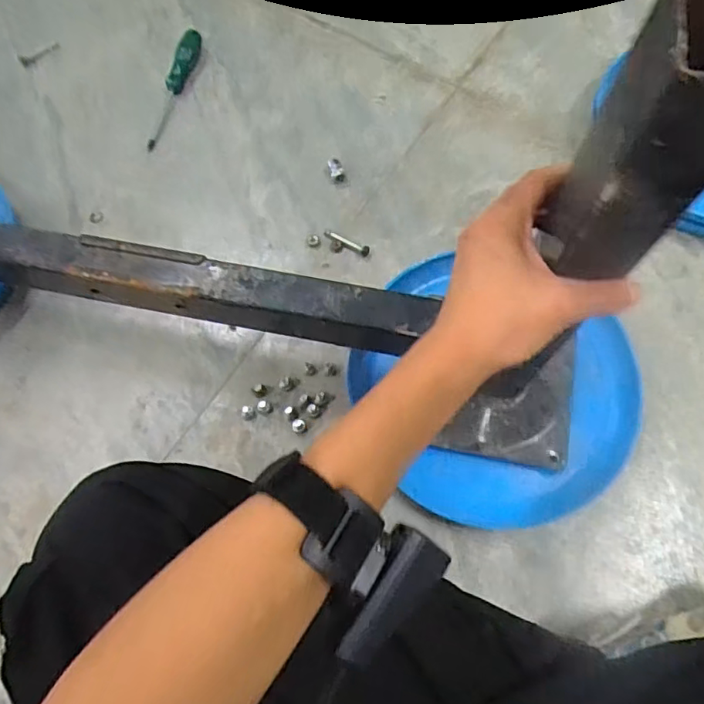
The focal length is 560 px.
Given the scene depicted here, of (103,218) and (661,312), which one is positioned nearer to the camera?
(661,312)

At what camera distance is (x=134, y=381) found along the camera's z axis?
61.5 centimetres

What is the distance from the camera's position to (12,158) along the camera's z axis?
73.1 cm

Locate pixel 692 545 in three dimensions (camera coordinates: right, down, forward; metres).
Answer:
(0.327, 0.185, 0.534)

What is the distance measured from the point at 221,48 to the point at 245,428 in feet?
1.858

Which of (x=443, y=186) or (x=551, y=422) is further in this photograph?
(x=443, y=186)

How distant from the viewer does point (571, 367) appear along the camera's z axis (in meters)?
0.579

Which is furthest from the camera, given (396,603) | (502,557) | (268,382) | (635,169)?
(268,382)

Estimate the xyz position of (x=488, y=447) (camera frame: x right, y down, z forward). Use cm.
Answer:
(13.4, 9.4, 54.9)

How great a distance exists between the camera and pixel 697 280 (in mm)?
636

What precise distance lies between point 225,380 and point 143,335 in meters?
0.109

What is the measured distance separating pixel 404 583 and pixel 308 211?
20.58 inches

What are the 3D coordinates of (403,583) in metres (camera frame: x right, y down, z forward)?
(0.025, 0.113, 0.272)

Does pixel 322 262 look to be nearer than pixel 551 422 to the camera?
No

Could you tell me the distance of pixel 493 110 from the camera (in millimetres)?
753

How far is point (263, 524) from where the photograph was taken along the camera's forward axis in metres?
0.232

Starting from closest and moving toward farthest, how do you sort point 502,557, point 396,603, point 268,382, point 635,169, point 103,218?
1. point 635,169
2. point 396,603
3. point 502,557
4. point 268,382
5. point 103,218

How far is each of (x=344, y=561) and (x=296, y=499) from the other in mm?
35

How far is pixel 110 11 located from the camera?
841 mm

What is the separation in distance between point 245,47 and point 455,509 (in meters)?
0.694

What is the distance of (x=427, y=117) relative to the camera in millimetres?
741

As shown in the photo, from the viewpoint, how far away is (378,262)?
0.663 meters

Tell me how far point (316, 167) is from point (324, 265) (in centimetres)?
14.5
